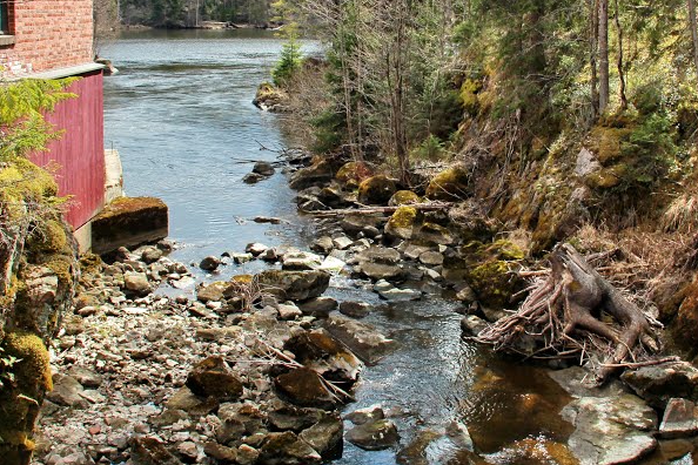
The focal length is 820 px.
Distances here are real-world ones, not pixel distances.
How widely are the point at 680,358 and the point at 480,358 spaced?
2.70 meters

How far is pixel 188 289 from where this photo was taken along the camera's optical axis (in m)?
14.5

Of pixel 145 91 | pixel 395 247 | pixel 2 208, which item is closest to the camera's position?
pixel 2 208

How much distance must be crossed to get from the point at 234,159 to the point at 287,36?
276 inches

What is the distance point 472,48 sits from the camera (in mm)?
22960

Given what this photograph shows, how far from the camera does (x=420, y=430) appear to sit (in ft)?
32.8

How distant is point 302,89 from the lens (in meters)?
26.1

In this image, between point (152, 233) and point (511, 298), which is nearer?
point (511, 298)

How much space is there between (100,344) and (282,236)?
6954 mm

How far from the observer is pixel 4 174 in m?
7.45

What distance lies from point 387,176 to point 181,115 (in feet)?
49.5

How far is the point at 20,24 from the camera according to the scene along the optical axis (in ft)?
42.7

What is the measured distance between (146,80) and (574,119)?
3240cm

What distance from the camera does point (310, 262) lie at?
16027 mm

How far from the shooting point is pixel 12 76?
467 inches

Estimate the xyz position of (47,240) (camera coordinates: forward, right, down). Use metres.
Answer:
(8.71, -3.18, 0.08)

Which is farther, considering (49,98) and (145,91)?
(145,91)

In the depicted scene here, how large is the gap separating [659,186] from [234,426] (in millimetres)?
8397

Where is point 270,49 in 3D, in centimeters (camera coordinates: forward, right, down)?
(6369, -611, -1431)

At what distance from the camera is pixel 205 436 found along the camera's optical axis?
960 cm

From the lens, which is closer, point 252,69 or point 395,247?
point 395,247

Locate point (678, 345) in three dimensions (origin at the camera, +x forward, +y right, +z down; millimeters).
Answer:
(11177, 4464, 1529)

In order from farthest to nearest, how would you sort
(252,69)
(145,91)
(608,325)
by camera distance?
(252,69), (145,91), (608,325)
